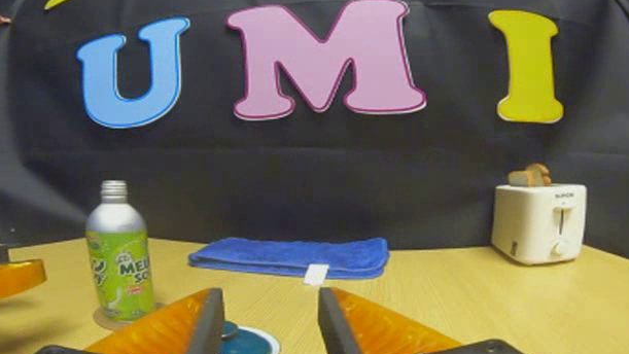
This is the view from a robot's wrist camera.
Question: How far is the spot at pixel [188, 118] located from the spot at pixel [336, 33]?
(a) 0.61 m (b) 0.36 m (c) 1.04 m
Answer: (b)

Question: The spot at pixel [407, 80] is how far from the camera?
(a) 3.15 m (b) 0.96 m (c) 1.74 m (d) 0.53 m
Answer: (d)

Question: Looking at this photo, what's the depth of the spot at pixel [336, 33]?
(a) 0.53 m (b) 2.27 m (c) 1.09 m (d) 0.25 m
Answer: (a)

Question: What's the depth of the spot at pixel [188, 118] in this frame?
(a) 0.34 m (b) 0.61 m
Answer: (b)

Question: How far apart are the spot at pixel [407, 80] and the spot at pixel [91, 76] in real space, point to point?
(a) 0.73 m (b) 0.20 m (c) 0.47 m (d) 0.31 m
Answer: (a)

